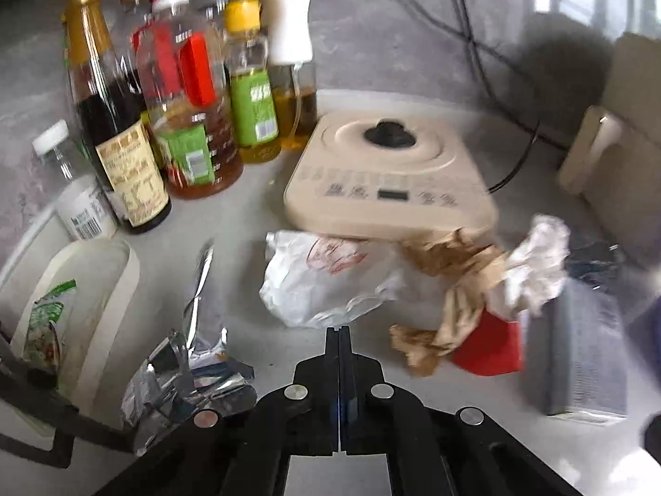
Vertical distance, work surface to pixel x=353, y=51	109 millimetres
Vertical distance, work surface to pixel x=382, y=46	119 millimetres
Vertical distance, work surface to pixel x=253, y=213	0 millimetres
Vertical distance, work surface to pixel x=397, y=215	27 millimetres
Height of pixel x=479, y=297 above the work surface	47 millimetres
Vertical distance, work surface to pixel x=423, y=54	114 millimetres
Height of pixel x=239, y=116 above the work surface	61 millimetres
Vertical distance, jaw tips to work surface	34 millimetres
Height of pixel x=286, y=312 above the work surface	20 millimetres
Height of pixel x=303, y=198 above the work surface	27 millimetres
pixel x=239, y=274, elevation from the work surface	0 millimetres
